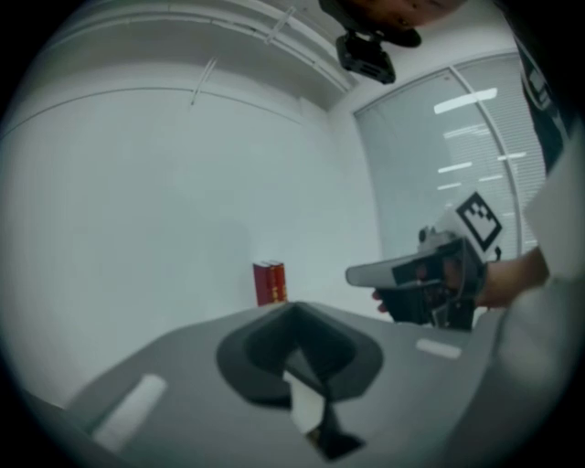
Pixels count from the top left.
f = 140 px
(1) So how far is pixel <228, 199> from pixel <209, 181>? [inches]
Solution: Straight line: 5.2 in.
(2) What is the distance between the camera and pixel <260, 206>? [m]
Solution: The depth is 0.756 m.
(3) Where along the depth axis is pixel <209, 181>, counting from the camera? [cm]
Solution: It's about 60.1 cm away.
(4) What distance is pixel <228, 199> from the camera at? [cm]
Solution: 65.1 cm, roughly.
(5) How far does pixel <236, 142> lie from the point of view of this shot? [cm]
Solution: Depth: 68.9 cm.
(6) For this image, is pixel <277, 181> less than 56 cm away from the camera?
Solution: No
